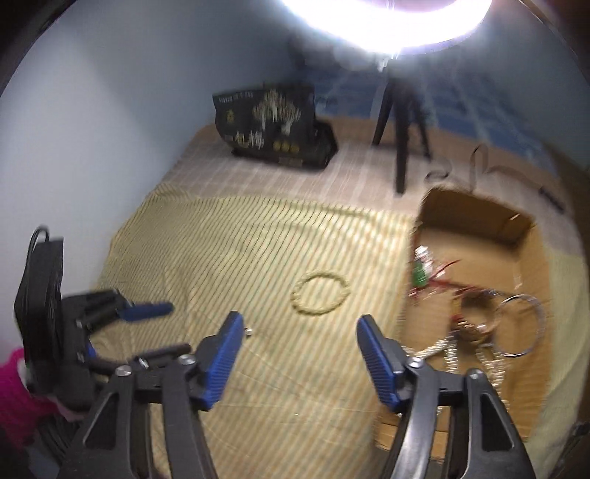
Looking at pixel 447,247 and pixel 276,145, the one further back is pixel 276,145.
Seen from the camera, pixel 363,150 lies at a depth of 36.4cm.
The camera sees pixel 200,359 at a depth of 7.4cm.
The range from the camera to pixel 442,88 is 49.6cm.
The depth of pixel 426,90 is 50.1cm.
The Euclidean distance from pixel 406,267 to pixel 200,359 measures 23.5cm.
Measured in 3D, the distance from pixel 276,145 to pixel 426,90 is 59.8cm.
